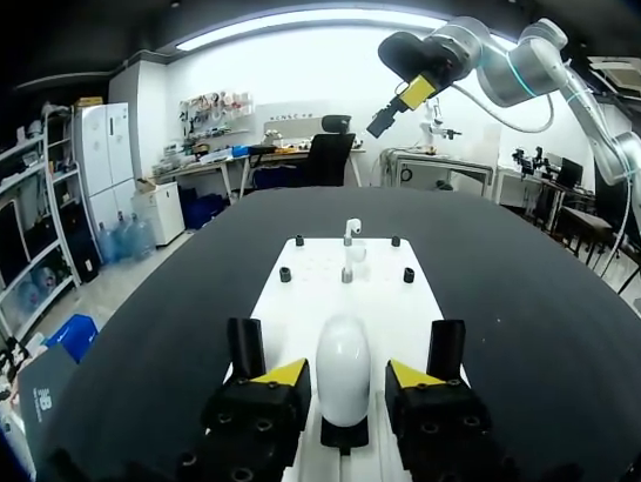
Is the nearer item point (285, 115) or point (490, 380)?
point (490, 380)

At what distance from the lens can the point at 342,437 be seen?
8.0 centimetres

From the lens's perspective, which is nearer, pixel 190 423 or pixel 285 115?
pixel 190 423

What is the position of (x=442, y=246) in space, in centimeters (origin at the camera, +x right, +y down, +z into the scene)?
(16.8, 0.5, 31.5)

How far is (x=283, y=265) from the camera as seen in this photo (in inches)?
10.61

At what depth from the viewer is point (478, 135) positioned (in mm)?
2470

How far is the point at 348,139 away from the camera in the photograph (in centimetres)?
193.4

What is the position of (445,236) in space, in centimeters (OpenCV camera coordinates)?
(19.0, -1.0, 34.6)

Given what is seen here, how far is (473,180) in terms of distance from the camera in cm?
247.1

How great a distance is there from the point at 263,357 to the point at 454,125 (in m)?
3.249

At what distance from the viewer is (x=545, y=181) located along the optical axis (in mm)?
1728

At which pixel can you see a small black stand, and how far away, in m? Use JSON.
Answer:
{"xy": [345, 434], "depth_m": 0.082}

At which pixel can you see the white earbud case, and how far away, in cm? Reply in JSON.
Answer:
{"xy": [343, 366], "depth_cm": 8.9}

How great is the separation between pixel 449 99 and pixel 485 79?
2822mm

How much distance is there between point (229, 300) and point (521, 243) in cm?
44.5

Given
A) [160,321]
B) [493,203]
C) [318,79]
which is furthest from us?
[318,79]

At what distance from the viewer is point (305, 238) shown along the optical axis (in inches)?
13.99

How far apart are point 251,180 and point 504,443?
286.0 centimetres

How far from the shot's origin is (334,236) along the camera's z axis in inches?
13.96
